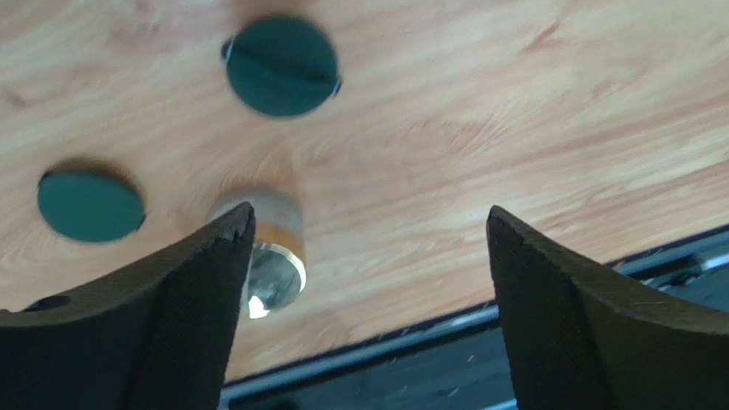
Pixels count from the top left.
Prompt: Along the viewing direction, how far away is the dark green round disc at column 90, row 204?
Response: It's about 24.9 cm away.

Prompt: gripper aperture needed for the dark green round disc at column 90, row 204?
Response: Maybe 5.2 cm.

